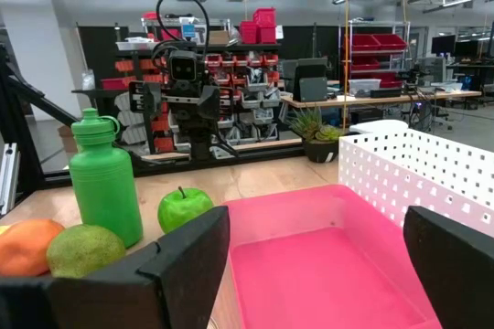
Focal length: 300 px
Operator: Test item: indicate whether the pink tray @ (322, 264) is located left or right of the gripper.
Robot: right
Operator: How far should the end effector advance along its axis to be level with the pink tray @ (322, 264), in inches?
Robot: 8.4in
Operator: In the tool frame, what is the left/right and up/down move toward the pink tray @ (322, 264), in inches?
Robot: 1.3in right, then 7.6in down
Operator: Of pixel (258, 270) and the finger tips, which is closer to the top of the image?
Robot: the finger tips
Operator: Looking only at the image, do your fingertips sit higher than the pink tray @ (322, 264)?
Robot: yes
